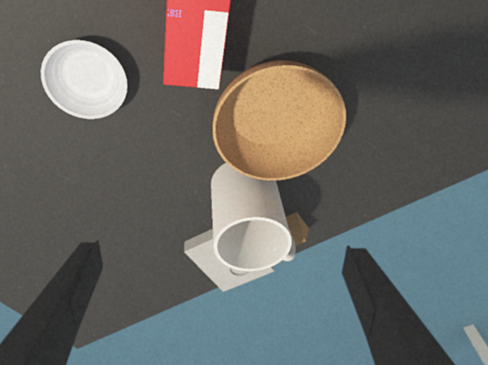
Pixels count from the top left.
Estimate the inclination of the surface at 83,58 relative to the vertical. 87°
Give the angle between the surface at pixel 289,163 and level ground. 73°
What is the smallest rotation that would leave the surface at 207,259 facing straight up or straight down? 0°
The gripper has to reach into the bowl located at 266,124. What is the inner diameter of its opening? 4.8 inches
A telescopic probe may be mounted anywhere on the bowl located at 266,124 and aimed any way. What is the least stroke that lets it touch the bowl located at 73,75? 3.4 inches
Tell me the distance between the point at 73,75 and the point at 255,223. 10.2 inches
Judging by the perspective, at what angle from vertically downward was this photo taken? 39°
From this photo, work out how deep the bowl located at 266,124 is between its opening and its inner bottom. 1.6 inches
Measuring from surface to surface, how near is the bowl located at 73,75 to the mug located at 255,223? 5.4 inches
